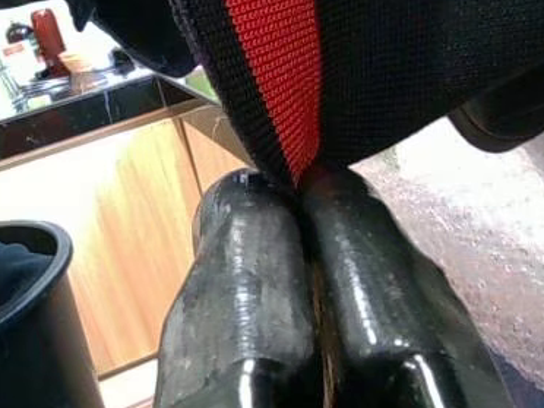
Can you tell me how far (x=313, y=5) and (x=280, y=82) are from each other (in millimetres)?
11

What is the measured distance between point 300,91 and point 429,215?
0.522 ft

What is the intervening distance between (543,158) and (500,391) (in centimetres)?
10.7

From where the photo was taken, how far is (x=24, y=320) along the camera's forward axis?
350 millimetres

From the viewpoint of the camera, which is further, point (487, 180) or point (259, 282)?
point (487, 180)

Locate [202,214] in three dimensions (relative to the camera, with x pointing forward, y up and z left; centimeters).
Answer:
(8.5, -0.1, 1.0)

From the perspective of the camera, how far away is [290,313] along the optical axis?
0.06 metres

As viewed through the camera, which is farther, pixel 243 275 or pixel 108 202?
pixel 108 202

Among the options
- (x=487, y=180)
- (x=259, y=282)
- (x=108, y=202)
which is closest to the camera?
(x=259, y=282)

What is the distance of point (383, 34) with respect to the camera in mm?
83

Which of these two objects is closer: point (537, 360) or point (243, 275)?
point (243, 275)

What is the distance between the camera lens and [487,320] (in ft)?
0.71

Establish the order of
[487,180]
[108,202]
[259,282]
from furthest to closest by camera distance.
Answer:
1. [108,202]
2. [487,180]
3. [259,282]

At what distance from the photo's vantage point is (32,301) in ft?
1.17

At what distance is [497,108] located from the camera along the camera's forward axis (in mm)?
139

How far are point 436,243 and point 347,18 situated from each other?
0.536 ft

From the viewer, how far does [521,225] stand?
17.5 centimetres

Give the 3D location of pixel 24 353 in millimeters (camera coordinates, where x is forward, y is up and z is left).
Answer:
(349, -91, 152)

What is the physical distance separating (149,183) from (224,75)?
4.269 ft

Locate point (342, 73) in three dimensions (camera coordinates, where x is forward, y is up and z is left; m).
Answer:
(0.083, 0.018, -0.010)

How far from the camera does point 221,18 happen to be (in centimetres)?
7.3

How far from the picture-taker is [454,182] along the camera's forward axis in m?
0.20

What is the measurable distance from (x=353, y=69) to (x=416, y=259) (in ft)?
0.09
